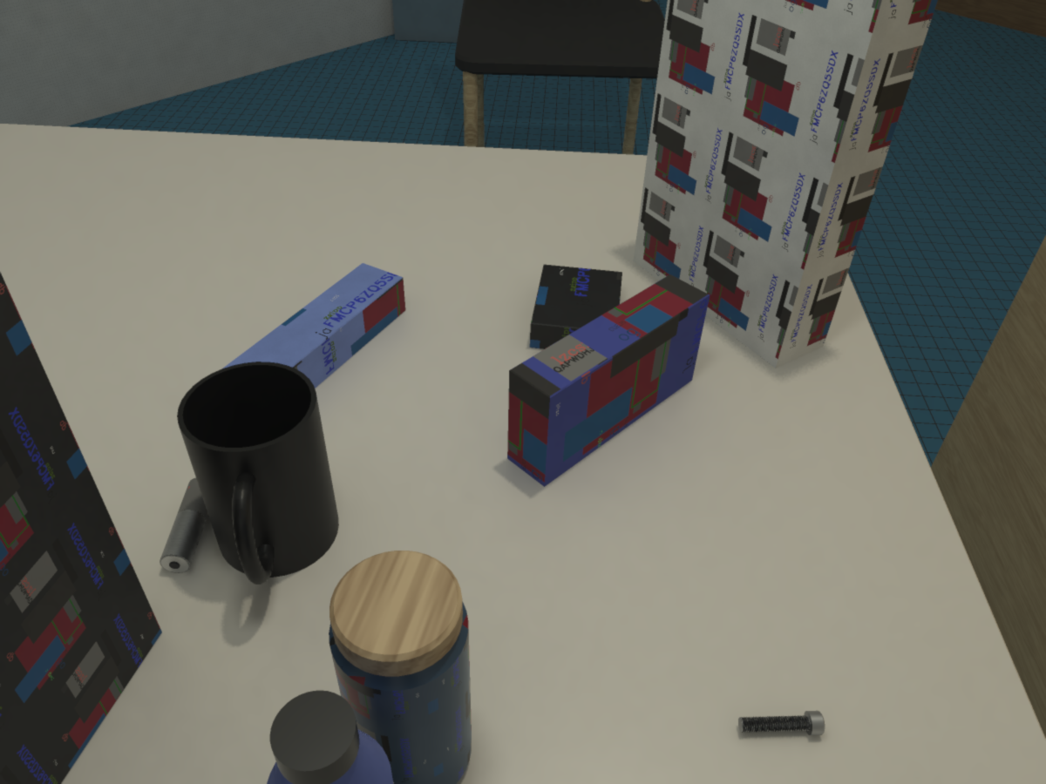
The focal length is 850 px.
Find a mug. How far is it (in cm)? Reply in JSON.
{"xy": [261, 470], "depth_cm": 46.8}
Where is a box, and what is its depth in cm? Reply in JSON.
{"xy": [333, 324], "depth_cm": 66.7}
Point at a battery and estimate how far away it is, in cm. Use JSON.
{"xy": [185, 531], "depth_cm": 53.1}
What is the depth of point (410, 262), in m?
0.803
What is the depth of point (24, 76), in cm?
225.9
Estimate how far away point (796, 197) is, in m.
0.616
